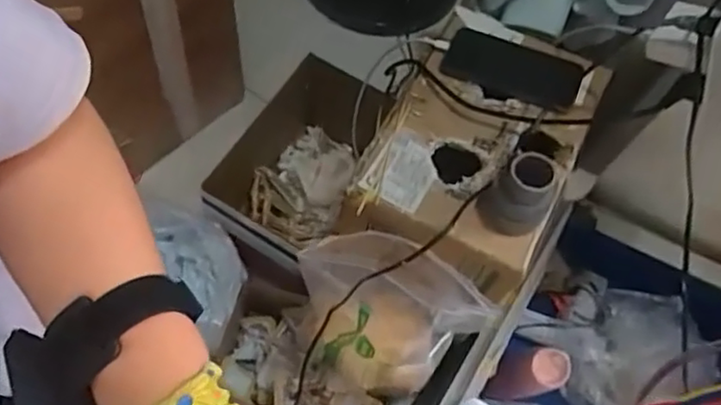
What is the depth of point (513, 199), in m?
0.64
